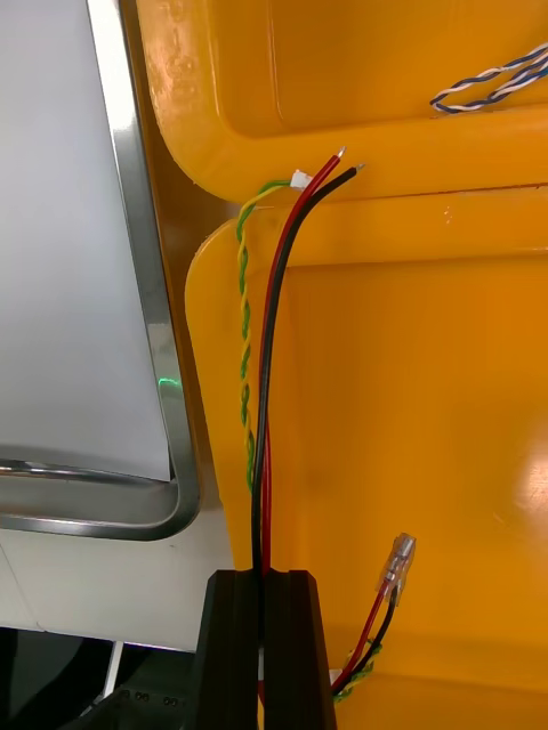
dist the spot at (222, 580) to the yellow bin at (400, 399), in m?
~0.124 m
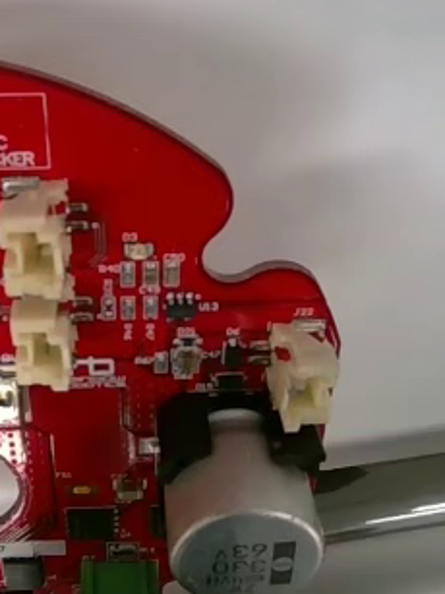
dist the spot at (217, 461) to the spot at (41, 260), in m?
~0.034 m
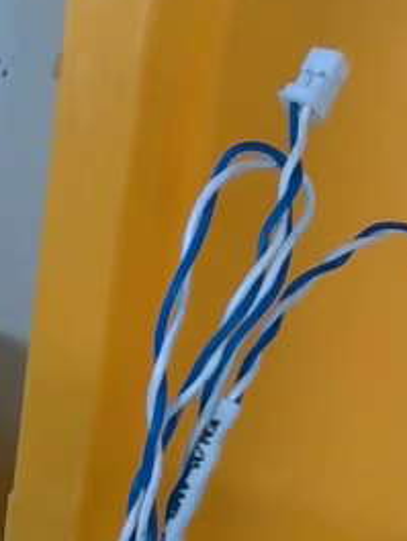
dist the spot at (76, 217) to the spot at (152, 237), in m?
~0.022 m
